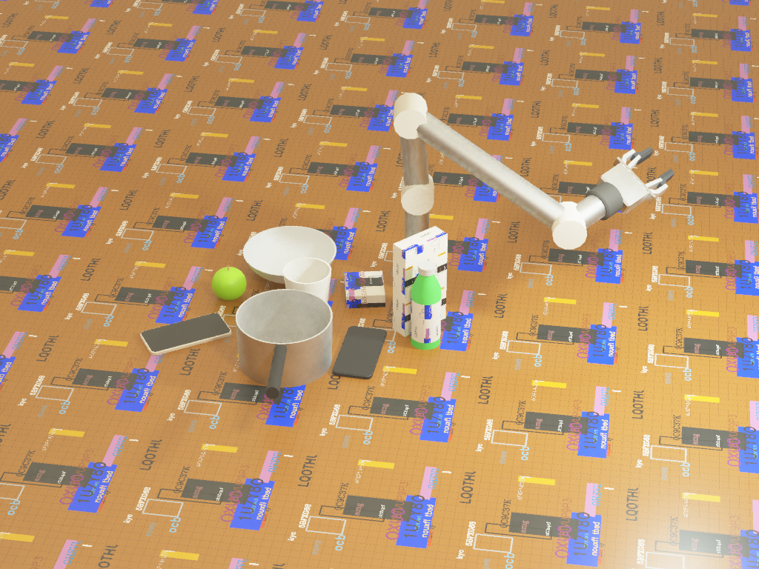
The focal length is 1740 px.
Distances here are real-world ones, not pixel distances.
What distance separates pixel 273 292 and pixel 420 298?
0.877ft

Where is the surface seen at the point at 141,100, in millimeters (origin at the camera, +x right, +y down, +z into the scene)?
(-536, -416, 3923)

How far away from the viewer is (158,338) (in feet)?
10.288

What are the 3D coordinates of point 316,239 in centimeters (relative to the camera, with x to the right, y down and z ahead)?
(-12.1, -8.7, 336.9)

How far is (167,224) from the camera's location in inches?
136.97

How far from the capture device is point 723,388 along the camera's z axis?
3024mm

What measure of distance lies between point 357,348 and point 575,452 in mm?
461

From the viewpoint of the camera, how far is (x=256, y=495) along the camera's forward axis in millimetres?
2787

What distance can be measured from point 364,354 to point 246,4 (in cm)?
153.5

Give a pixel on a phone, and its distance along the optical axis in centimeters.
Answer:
(185, 333), 314.7 centimeters

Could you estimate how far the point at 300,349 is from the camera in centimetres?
298.6

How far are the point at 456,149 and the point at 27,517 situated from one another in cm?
97.5

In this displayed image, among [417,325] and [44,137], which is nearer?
[417,325]

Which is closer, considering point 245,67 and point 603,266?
point 603,266

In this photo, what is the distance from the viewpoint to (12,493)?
109.92 inches

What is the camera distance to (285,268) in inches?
124.09

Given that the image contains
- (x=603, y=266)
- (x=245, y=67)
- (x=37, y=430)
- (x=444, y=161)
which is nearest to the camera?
(x=37, y=430)

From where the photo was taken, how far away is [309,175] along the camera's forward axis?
3639 millimetres
